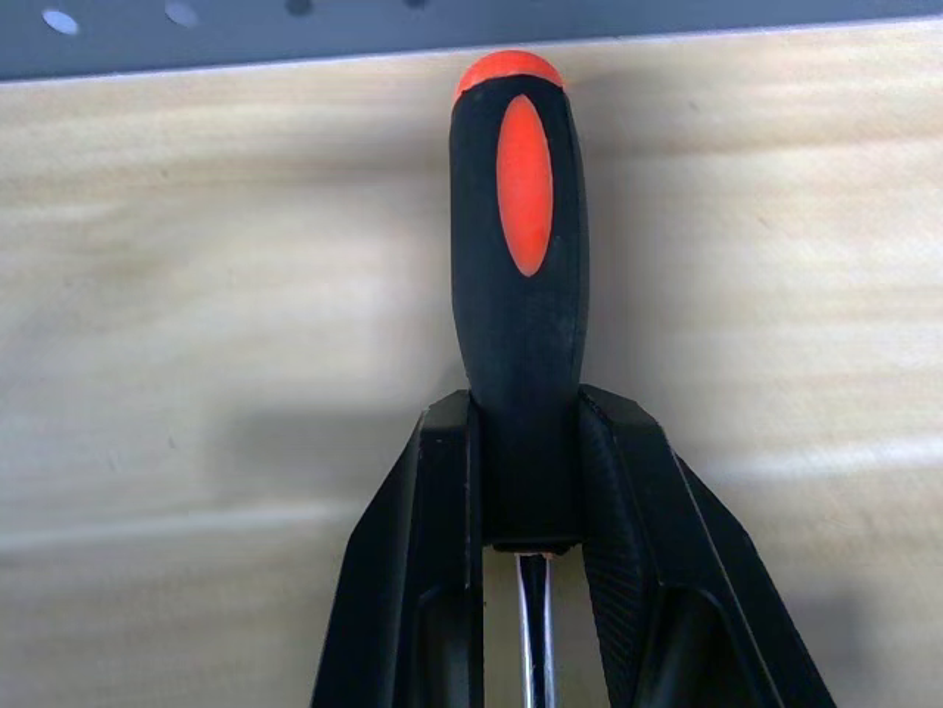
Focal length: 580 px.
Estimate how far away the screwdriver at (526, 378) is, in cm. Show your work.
Physical size ≈ 1.7 cm
Edges: (470, 380), (578, 378)
Size in pixels = √((578 - 470)² + (380 - 378)²) = 108 px
Depth = focal length × physical size / size in pixels = 580 × 1.7 / 108 = 9.1 cm
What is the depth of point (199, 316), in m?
0.114
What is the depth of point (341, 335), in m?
0.113
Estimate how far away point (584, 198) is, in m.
0.101
